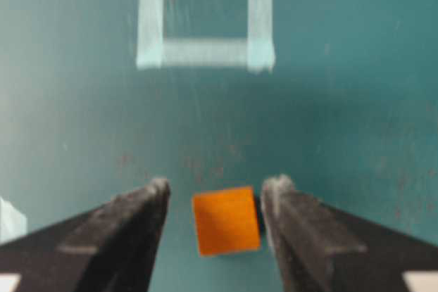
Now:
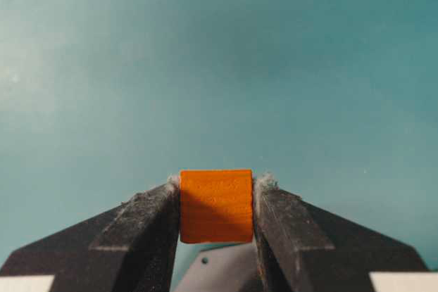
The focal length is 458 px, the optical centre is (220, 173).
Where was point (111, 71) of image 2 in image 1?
out of view
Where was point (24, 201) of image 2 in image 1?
out of view
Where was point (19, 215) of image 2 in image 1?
out of view
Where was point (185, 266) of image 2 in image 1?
out of view
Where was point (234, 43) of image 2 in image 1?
out of view
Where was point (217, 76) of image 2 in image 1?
out of view
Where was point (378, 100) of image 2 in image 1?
out of view
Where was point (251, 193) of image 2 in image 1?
moved
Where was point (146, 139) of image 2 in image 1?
out of view
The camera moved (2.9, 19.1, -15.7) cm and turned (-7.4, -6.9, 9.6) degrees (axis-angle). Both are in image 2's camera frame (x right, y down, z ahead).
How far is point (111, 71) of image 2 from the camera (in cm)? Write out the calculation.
In image 1: out of view, so can't triangulate
Depth by eye ≈ 36.3 cm
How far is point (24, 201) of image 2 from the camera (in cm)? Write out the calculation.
In image 1: out of view, so can't triangulate
Depth by eye ≈ 36.3 cm
